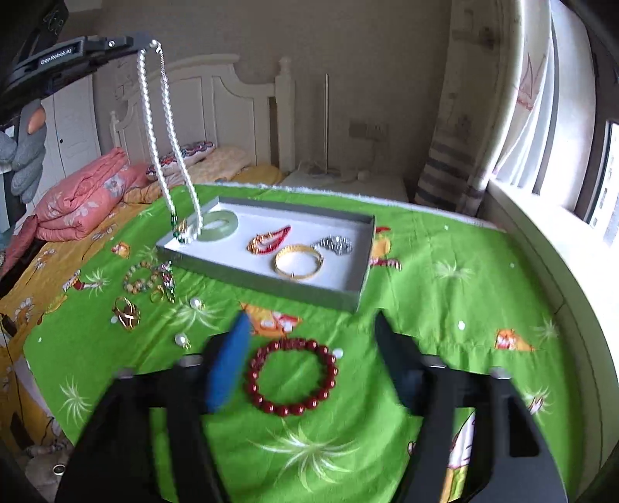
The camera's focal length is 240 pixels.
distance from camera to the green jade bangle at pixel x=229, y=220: 36.6 centimetres.
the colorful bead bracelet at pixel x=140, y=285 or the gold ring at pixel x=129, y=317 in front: The gold ring.
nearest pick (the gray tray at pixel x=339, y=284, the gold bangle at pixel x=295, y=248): The gray tray.
